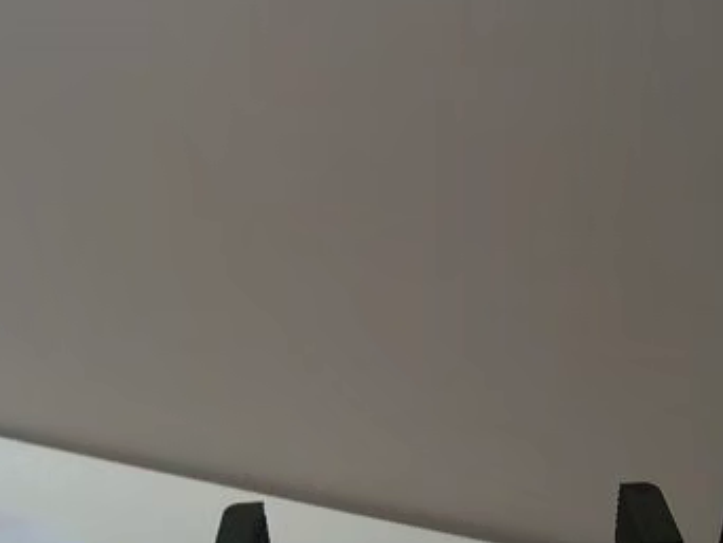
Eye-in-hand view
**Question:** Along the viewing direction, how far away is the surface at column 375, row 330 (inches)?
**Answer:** From the lens, the surface at column 375, row 330 is about 18.5 inches away.

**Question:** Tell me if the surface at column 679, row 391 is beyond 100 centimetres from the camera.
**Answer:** no

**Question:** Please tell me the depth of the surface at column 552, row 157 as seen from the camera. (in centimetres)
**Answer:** The surface at column 552, row 157 sits 41.3 centimetres from the camera.

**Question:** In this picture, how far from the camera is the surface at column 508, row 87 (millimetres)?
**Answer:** From the lens, the surface at column 508, row 87 is about 412 millimetres away.

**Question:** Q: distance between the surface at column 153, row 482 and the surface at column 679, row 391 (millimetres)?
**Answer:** distance from the surface at column 153, row 482 to the surface at column 679, row 391 is roughly 318 millimetres

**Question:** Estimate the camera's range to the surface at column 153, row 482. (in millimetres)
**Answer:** The surface at column 153, row 482 is at a depth of 519 millimetres.

